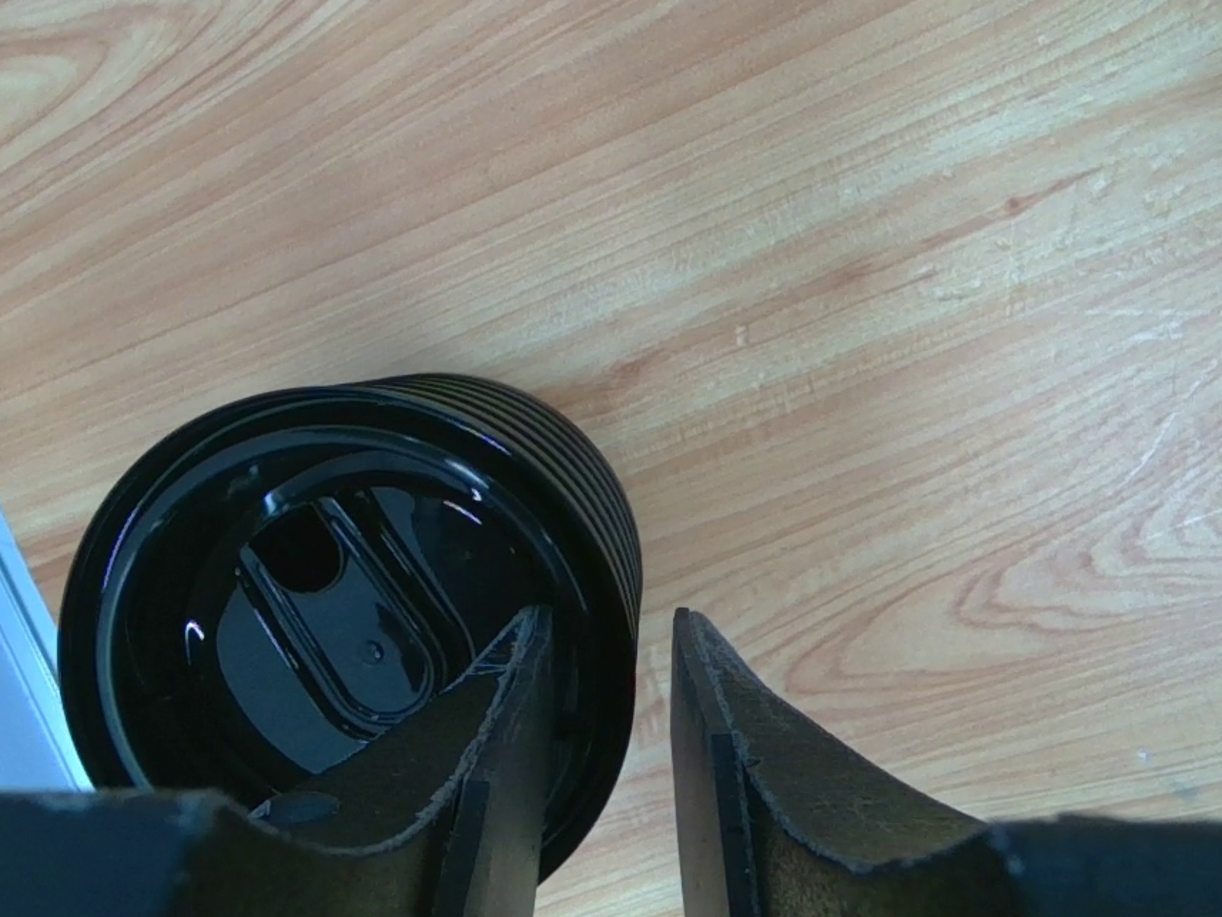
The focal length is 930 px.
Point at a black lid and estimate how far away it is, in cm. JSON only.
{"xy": [347, 522], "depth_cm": 15.3}
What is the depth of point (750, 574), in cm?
22.2
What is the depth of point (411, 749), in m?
0.09
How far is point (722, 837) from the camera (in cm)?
8.3
